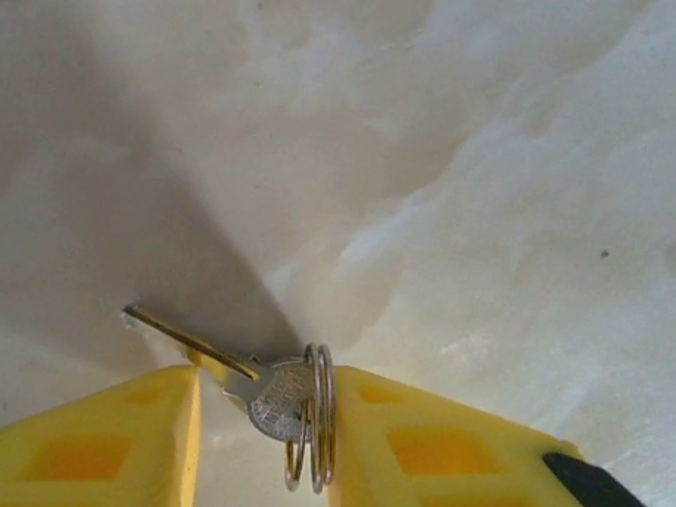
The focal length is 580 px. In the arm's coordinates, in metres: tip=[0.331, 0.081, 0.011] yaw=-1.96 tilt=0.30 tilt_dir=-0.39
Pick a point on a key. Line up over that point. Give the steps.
Key: at (273, 391)
Going straight down, the gripper lands at: (266, 388)
Offset right in the image ~ 0.001 m
Offset up in the image ~ 0.003 m
Image right, in the arm's axes = (cos(yaw), sin(yaw)) = (cos(-1.96), sin(-1.96)) = (-0.379, -0.925)
Image up, in the arm's axes = (-sin(yaw), cos(yaw)) = (0.925, -0.379)
Move = offset right * image right + offset up * image up = 0.001 * (-0.379, -0.925) + 0.003 * (0.925, -0.379) = (0.002, -0.002) m
New position = tip + move = (0.331, 0.081) + (0.002, -0.002) = (0.333, 0.079) m
Distance to move = sqrt(0.002**2 + (-0.002)**2) = 0.003 m
Lined up before the move (within 0.02 m)? 0.003 < 0.02, so yes
